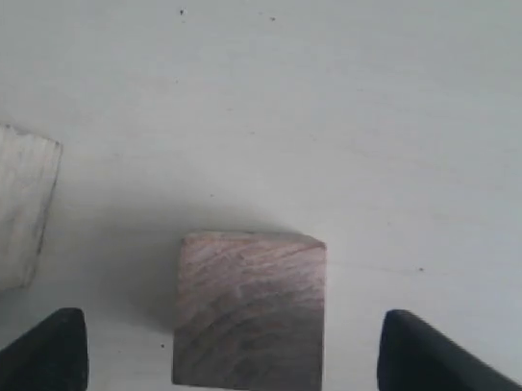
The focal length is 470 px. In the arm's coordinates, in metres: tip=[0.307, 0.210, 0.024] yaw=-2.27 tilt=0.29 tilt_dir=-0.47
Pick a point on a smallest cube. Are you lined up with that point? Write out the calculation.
Smallest cube: at (250, 311)
Going straight down, the gripper lands at: (238, 345)
Error right in the picture ≈ 0.002 m
Error up in the picture ≈ 0.010 m
Picture right, in the arm's axes = (cos(yaw), sin(yaw)) = (cos(-2.27), sin(-2.27)) = (-0.644, -0.765)
Picture up, in the arm's axes = (-sin(yaw), cos(yaw)) = (0.765, -0.644)
Move = error right * picture right + error up * picture up = 0.002 * (-0.644, -0.765) + 0.010 * (0.765, -0.644) = (0.006, -0.008) m
Target = tip + move = (0.307, 0.210) + (0.006, -0.008) = (0.313, 0.202) m
Distance to move = sqrt(0.006^2 + (-0.008)^2) = 0.010 m
Lined up (within 0.02 m)? 0.010 < 0.02, so yes
